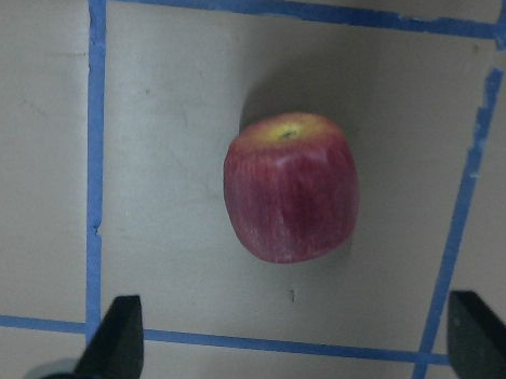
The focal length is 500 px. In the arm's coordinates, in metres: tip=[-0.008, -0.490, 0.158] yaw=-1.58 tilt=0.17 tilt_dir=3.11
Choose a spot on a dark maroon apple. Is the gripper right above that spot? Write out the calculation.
Dark maroon apple: at (289, 167)
Going straight down, the gripper lands at: (279, 186)
Error right in the image ≈ 0.006 m
Error up in the image ≈ 0.008 m
Image right, in the arm's axes = (cos(yaw), sin(yaw)) = (cos(-1.58), sin(-1.58)) = (-0.009, -1.000)
Image up, in the arm's axes = (-sin(yaw), cos(yaw)) = (1.000, -0.009)
Move = error right * image right + error up * image up = 0.006 * (-0.009, -1.000) + 0.008 * (1.000, -0.009) = (0.008, -0.006) m
Target = tip + move = (-0.008, -0.490) + (0.008, -0.006) = (0.000, -0.496) m
Length of the move = sqrt(0.008^2 + (-0.006)^2) = 0.010 m
Lined up (within 0.02 m)? 0.010 < 0.02, so yes
